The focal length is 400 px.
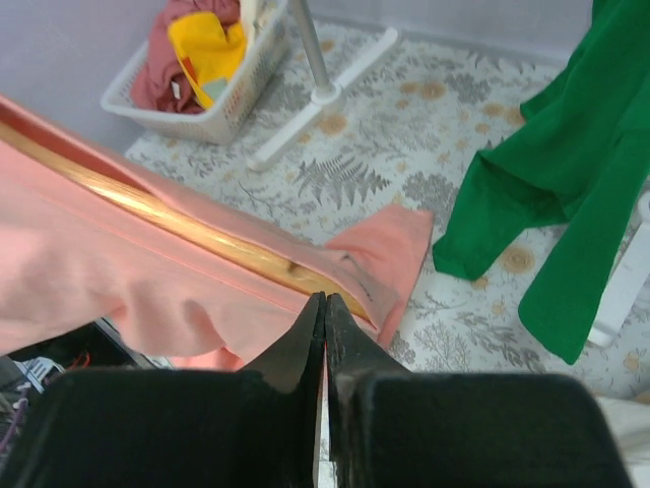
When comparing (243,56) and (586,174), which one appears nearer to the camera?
(586,174)

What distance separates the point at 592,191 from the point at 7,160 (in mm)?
282

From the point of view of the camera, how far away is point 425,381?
3.4 centimetres

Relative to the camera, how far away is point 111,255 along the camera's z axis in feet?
0.67

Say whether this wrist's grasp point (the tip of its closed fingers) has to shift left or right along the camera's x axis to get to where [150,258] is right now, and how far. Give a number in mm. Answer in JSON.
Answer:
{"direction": "left", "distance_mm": 90}

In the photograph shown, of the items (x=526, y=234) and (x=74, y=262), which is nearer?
(x=74, y=262)

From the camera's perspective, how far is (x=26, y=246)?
210 millimetres

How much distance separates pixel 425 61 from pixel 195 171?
452 mm

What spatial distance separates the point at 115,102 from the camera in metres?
0.71

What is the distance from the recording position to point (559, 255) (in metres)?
0.26

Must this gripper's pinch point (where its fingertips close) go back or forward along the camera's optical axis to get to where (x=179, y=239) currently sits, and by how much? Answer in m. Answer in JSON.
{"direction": "forward", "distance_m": 0.034}

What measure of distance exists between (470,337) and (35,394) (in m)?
0.62

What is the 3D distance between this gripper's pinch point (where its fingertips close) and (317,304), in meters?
0.02

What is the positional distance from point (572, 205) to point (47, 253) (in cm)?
40.3

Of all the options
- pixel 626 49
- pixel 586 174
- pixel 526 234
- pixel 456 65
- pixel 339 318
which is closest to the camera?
pixel 339 318

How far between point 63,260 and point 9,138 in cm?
7.2

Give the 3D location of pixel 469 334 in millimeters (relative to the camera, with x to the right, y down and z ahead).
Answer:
(166, 101, 465)

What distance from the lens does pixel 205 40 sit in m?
0.66

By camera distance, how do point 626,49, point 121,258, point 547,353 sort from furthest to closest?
point 547,353
point 626,49
point 121,258

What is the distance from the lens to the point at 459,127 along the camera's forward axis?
61.0 centimetres

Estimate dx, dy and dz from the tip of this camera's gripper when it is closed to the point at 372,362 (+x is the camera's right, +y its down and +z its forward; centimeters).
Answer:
(1.0, 0.5, -6.5)

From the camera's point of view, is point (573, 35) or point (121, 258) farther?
point (573, 35)

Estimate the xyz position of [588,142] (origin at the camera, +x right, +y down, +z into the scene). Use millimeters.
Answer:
(202, -82, 306)

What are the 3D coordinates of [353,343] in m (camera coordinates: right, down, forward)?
(0.006, 0.023, 0.095)

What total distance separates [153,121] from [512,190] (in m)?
0.60

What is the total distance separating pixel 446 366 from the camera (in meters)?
0.46

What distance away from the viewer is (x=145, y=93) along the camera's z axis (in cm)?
73.1
